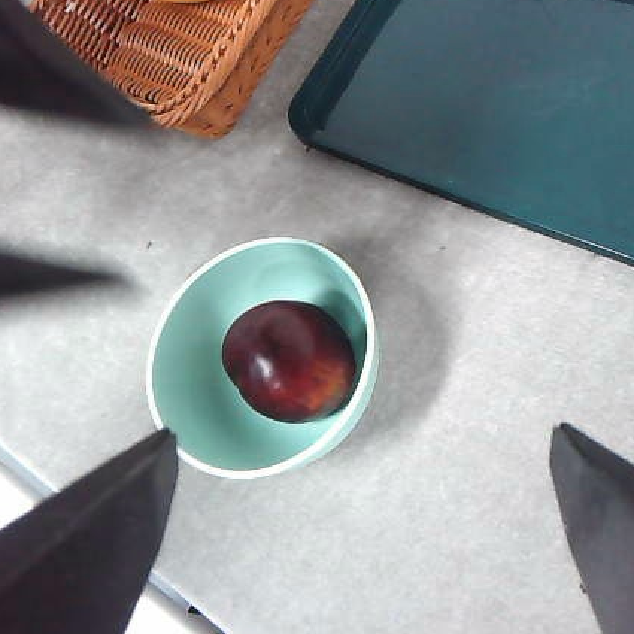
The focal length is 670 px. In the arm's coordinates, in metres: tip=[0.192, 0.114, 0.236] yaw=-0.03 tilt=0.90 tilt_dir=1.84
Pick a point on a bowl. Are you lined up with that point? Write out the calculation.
Bowl: pixel (197, 407)
Going straight down, the gripper lands at: (529, 560)
Error right in the picture ≈ -0.147 m
Error up in the picture ≈ 0.069 m
Picture right, in the arm's axes = (cos(yaw), sin(yaw)) = (cos(-0.03), sin(-0.03)) = (1.000, -0.030)
Picture up, in the arm's axes = (-sin(yaw), cos(yaw)) = (0.030, 1.000)
Move = error right × picture right + error up × picture up = -0.147 × (1.000, -0.030) + 0.069 × (0.030, 1.000) = (-0.145, 0.073) m
Goal = tip + move = (0.192, 0.114) + (-0.145, 0.073) = (0.047, 0.187) m
Length of the move = √((-0.145)² + 0.073²) = 0.162 m
Lined up (within 0.02 m)? 0.162 ≥ 0.02, so no
